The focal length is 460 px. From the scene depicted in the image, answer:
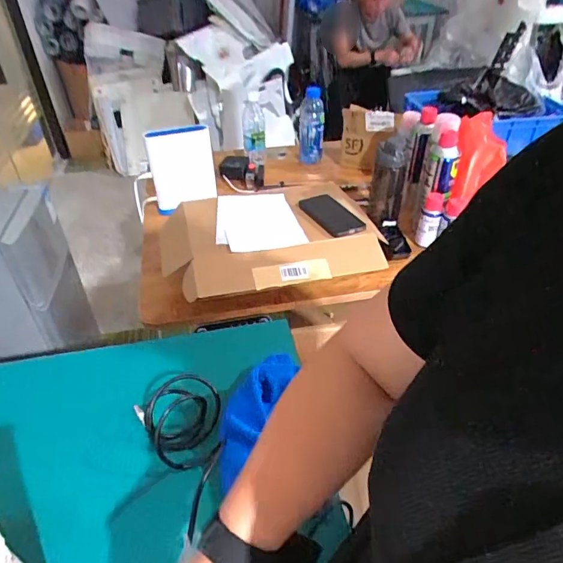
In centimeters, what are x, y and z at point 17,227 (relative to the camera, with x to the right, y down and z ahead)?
(-75.6, -15.5, 130.4)

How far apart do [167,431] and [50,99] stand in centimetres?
225.2

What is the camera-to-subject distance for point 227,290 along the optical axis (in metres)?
0.805

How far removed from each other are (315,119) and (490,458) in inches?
43.77

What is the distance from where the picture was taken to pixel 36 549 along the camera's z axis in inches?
19.73

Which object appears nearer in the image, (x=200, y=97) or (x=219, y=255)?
(x=219, y=255)

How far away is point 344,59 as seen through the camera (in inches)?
91.78

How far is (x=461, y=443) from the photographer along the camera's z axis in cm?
30.8

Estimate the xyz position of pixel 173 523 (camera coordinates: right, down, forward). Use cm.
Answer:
(-12.7, 28.4, 53.5)

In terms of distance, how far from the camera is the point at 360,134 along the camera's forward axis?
1230 millimetres

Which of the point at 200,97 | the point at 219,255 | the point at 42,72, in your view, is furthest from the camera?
the point at 42,72

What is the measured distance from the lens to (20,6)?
202.4 centimetres

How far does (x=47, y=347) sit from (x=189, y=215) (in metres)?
0.612

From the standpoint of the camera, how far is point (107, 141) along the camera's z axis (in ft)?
7.570

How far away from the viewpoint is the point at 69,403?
26.22 inches

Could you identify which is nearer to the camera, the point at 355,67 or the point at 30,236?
the point at 30,236

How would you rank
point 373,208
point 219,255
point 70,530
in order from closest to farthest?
1. point 70,530
2. point 219,255
3. point 373,208

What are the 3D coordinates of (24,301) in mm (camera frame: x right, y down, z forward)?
(-665, 52, 1179)

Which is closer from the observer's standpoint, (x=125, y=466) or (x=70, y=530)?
(x=70, y=530)

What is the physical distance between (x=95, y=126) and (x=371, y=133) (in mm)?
1717

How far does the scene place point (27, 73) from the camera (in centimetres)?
221.1

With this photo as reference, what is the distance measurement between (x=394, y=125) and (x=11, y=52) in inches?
76.11

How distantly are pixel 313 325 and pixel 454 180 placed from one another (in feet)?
1.430
